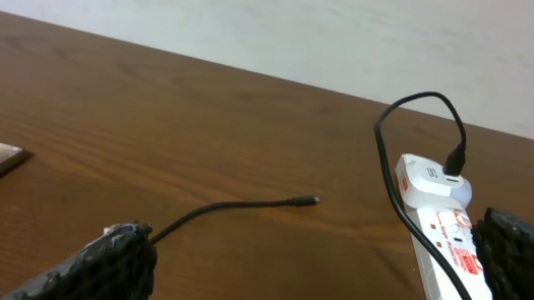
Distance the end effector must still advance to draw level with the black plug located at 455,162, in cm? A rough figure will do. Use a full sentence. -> The forward offset of the black plug located at 455,162 from the gripper's fingertips along the tool axis is 23cm.
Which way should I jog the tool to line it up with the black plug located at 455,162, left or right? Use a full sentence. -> Horizontally, the black plug located at 455,162 is offset from the gripper to the right.
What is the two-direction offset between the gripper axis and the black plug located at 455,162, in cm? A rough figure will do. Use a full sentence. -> In the tool frame, pointing the fingers straight at the black plug located at 455,162 calls for a shift of 16cm to the right and 11cm down.
